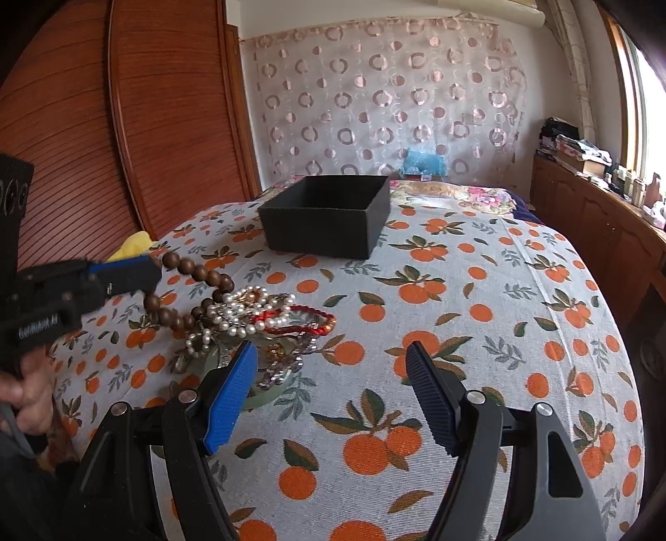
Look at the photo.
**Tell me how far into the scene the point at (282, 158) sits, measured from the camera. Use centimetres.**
216.2 cm.

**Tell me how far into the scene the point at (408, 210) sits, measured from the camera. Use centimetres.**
35.8 cm.

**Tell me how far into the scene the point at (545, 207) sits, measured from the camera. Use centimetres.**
138.4 cm.

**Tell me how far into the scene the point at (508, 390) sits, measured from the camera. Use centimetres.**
13.1 cm.

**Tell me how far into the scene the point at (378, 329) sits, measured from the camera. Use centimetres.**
19.3 cm.

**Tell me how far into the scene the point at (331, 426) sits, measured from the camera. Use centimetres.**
13.6 cm.

